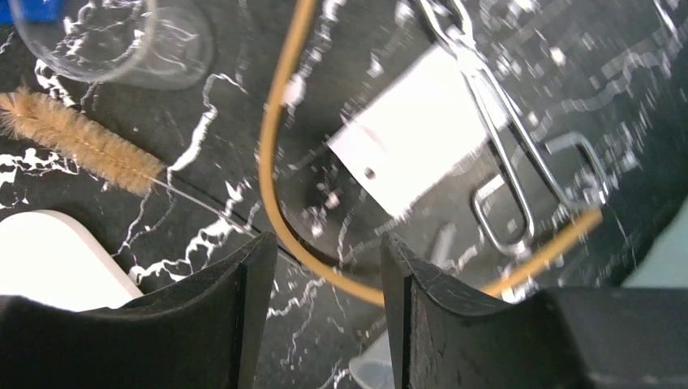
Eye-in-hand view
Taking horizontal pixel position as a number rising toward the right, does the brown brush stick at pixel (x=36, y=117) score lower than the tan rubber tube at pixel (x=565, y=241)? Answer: Yes.
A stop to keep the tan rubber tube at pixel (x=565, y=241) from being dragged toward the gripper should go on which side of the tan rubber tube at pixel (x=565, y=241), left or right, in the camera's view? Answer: Left.
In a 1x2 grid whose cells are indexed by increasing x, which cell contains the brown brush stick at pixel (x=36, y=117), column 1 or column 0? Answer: Column 0.
